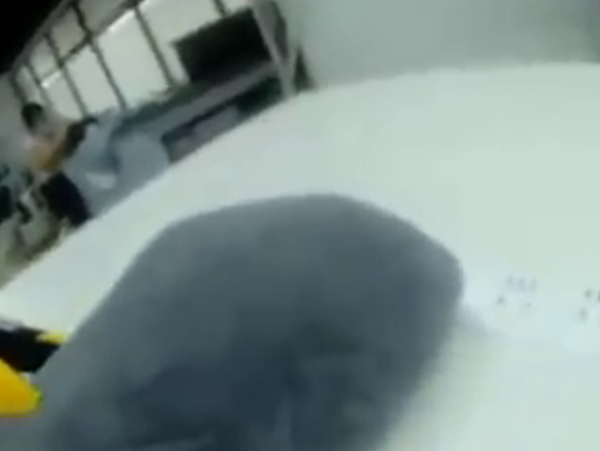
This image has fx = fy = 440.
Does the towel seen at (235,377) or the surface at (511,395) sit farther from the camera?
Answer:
The surface at (511,395).
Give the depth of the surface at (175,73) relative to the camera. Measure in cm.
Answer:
414.7 cm.
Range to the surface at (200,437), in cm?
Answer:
11.2 cm.
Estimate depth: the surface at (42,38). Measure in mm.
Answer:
4750 mm.
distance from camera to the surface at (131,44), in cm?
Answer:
418.8 cm.
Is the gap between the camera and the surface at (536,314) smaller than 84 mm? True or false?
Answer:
False.
